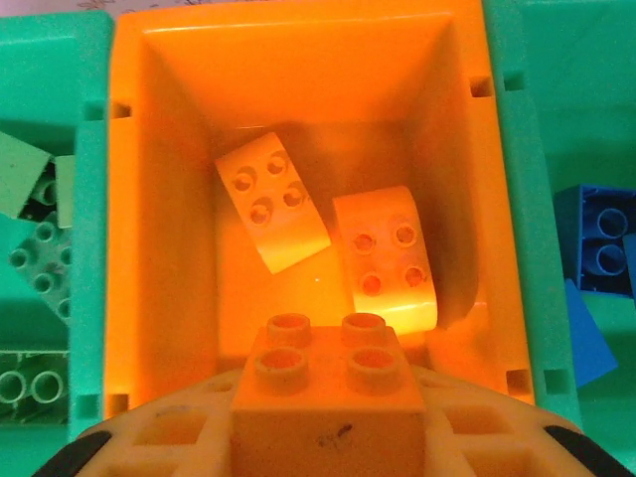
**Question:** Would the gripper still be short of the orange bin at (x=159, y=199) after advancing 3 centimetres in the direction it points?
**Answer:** Yes.

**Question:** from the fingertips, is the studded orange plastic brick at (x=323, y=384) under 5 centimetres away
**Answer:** Yes.

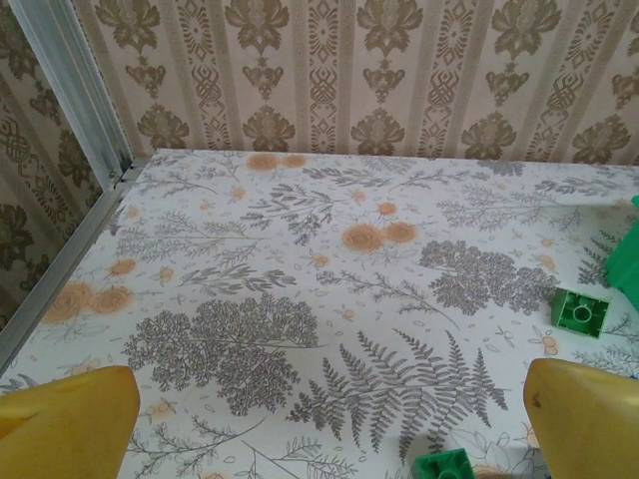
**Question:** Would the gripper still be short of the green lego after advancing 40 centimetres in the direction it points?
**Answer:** No.

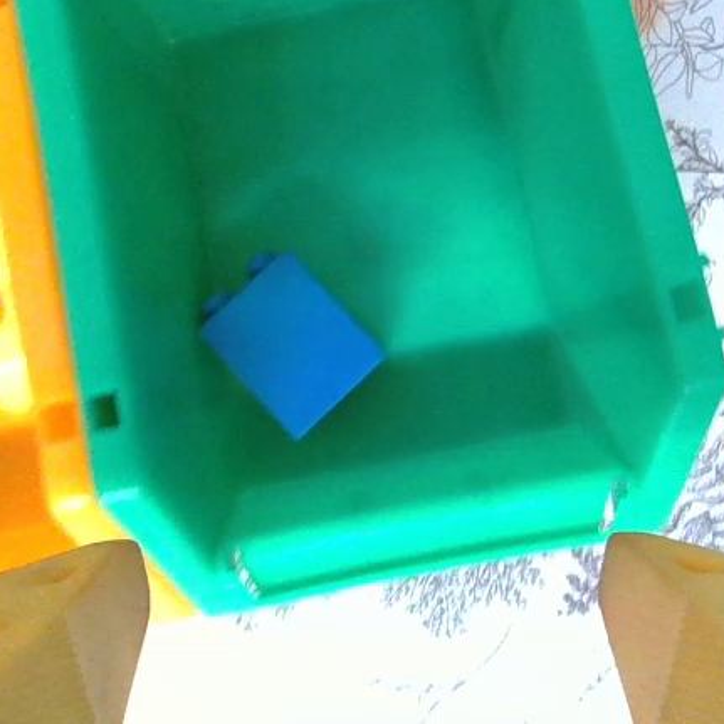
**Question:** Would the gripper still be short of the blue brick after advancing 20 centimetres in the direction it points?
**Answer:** No.

